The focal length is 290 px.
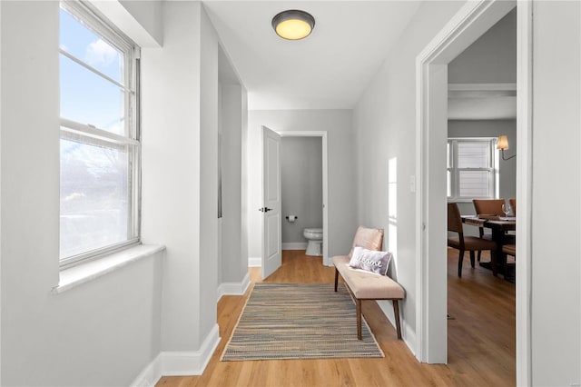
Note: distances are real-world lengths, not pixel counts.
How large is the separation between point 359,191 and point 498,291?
6.58 ft

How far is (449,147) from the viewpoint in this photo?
20.4 feet

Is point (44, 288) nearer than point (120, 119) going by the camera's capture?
Yes

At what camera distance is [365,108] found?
3.78 m

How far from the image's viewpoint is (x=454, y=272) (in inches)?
165

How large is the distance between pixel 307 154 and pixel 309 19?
3.76 metres

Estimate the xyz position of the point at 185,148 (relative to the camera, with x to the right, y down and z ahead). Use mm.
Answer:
(-679, -291, 1902)

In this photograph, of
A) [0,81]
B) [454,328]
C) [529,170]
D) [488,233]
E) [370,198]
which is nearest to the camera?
[0,81]

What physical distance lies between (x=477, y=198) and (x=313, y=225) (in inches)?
139

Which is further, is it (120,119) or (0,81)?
(120,119)

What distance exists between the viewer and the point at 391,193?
9.00ft

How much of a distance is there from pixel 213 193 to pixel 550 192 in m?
1.90

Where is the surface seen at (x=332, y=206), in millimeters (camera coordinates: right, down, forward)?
(664, 207, 4617)

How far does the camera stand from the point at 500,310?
289 centimetres

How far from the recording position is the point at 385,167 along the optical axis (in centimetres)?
293

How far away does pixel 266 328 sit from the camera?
2.52 meters

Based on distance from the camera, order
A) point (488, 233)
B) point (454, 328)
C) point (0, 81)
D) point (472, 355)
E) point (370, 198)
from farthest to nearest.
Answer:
point (488, 233) > point (370, 198) > point (454, 328) > point (472, 355) > point (0, 81)

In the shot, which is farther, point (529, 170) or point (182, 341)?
point (182, 341)

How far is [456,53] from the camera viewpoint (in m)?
1.81

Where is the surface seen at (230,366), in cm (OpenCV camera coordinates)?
(-41, 117, 198)

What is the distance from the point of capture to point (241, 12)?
2117 mm

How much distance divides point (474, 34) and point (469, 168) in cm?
538

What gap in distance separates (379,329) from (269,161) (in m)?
2.49
